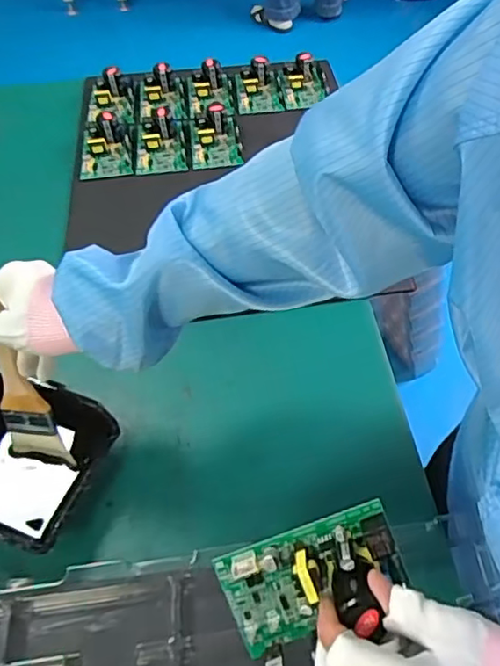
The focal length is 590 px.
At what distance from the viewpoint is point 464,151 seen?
26.5 cm

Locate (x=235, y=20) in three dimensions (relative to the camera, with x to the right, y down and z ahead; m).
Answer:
(-0.060, -1.197, 2.120)

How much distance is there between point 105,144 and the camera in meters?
0.81

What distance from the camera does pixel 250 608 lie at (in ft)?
1.32

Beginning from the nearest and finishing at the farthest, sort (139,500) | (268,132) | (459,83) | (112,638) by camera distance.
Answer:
1. (459,83)
2. (112,638)
3. (139,500)
4. (268,132)

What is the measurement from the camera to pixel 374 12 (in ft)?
6.64

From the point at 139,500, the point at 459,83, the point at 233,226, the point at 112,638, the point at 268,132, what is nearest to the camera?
the point at 459,83

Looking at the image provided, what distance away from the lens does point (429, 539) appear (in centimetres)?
53.2

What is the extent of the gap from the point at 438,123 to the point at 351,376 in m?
0.40

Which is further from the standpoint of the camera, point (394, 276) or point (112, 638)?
point (112, 638)

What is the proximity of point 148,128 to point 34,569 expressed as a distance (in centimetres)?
54.9

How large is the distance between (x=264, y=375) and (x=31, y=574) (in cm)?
26.7

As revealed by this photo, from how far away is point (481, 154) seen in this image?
0.26 m

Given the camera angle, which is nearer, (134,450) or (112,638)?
(112,638)

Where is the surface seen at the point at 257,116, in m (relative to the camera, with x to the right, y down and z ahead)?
(0.010, -0.321, 0.836)

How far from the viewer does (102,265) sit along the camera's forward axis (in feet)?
1.37

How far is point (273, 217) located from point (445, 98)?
14.1 centimetres

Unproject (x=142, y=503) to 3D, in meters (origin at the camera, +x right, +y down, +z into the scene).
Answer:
(-0.091, 0.144, 0.564)

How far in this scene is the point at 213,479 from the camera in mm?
585

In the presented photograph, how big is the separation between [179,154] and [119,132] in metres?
0.09

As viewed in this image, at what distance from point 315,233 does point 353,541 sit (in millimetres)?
194

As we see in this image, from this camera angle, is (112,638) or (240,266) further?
(112,638)

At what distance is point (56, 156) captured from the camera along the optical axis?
2.958 feet
